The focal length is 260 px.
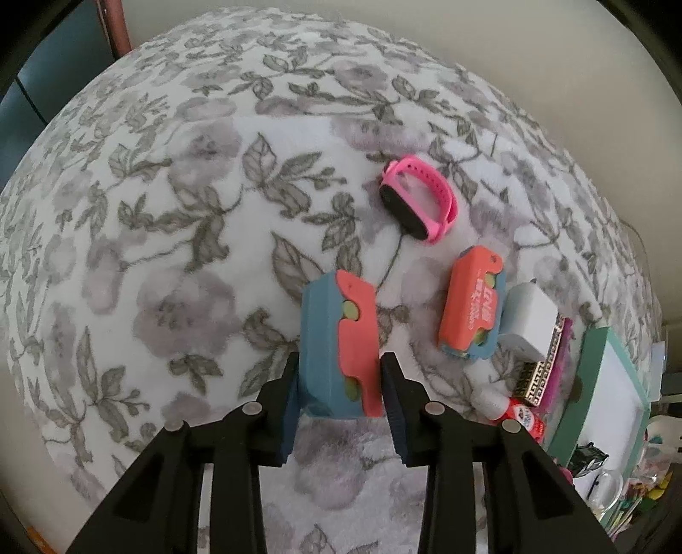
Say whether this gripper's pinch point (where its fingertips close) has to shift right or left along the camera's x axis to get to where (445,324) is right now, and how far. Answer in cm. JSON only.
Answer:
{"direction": "right", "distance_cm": 6.2}

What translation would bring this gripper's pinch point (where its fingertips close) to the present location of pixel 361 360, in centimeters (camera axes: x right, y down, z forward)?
(1.0, -0.6, -2.0)

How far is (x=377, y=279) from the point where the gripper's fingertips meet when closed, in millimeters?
56

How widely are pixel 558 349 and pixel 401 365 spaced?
5.39 inches

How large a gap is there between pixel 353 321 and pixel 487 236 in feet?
0.45

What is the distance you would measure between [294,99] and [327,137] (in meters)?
0.07

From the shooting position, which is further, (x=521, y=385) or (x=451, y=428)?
(x=521, y=385)

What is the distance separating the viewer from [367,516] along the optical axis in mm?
122

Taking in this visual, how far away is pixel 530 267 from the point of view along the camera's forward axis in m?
0.18

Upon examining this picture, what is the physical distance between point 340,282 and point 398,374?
0.05 m

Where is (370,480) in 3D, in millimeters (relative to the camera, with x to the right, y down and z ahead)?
(19, 114, 129)

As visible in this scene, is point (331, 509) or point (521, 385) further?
point (521, 385)

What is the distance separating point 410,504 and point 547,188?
0.33m

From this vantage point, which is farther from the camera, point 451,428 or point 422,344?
point 422,344

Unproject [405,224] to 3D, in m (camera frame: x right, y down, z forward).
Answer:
(0.043, -0.045, 0.165)

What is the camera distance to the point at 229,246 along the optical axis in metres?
0.15

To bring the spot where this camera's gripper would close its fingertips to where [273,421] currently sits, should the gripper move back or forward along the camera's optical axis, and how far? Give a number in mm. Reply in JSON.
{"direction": "back", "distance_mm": 57}

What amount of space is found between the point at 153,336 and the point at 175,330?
0.059 feet

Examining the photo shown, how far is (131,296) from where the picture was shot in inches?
5.23

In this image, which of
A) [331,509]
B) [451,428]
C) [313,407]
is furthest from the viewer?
[331,509]

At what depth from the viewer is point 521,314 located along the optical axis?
0.464 feet

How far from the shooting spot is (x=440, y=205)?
0.17 metres

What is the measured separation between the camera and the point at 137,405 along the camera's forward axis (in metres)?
0.12

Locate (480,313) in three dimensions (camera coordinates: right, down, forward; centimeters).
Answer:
(8.4, 1.2, 14.0)

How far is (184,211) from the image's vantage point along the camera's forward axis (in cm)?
15.1

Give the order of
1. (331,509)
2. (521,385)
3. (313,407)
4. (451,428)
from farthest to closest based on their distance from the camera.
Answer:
1. (521,385)
2. (331,509)
3. (313,407)
4. (451,428)

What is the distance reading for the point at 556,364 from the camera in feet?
0.48
